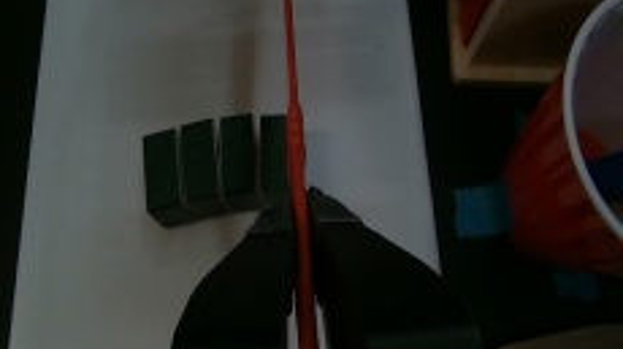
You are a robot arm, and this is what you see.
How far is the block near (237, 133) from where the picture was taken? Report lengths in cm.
Depth: 26.2 cm.
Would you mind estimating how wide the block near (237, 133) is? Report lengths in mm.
Probably around 21 mm.
